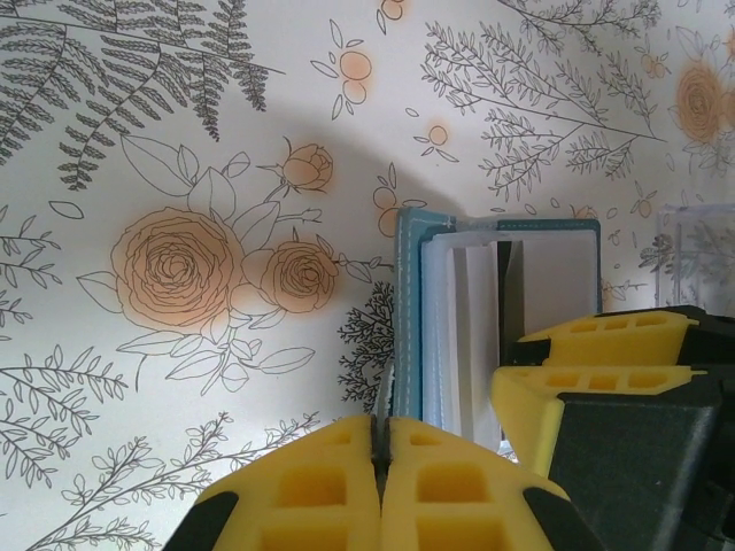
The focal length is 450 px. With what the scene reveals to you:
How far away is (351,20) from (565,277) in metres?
0.139

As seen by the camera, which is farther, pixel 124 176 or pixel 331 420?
pixel 331 420

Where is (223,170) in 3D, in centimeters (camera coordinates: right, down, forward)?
(-5.0, -3.6, 15.2)

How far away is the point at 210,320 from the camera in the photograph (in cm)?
15.1

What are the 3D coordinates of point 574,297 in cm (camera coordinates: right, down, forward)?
(9.2, 1.0, 20.2)

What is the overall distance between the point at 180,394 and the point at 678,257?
26.2 centimetres

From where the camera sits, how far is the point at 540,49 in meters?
0.207

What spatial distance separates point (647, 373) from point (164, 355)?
14.9cm

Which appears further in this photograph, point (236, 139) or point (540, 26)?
point (540, 26)

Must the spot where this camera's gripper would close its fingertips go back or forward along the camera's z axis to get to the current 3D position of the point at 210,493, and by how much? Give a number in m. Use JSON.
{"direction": "back", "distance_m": 0.031}

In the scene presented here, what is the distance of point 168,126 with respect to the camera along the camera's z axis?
14.5cm

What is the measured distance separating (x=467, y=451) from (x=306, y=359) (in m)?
0.100

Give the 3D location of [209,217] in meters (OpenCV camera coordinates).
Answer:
(-0.055, -0.020, 0.150)

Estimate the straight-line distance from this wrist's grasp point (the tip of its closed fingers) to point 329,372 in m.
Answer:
0.077

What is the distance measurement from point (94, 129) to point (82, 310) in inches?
2.20

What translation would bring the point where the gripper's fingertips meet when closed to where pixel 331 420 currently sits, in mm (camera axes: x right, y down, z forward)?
(-17, 20, 76)

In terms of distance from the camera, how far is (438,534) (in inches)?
2.17

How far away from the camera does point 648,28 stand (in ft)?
0.776

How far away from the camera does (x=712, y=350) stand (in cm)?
14.8

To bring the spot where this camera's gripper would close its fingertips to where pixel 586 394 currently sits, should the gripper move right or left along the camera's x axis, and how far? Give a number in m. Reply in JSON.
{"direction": "right", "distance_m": 0.060}

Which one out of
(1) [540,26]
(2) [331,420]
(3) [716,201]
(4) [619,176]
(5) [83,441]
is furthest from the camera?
(3) [716,201]

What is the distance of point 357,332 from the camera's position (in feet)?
0.568

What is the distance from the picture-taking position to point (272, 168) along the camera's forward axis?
0.159m

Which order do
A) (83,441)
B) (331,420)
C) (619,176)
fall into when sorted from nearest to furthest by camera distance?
(83,441) → (331,420) → (619,176)

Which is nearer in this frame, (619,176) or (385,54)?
(385,54)

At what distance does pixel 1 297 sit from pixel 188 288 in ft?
0.166

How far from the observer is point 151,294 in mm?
144
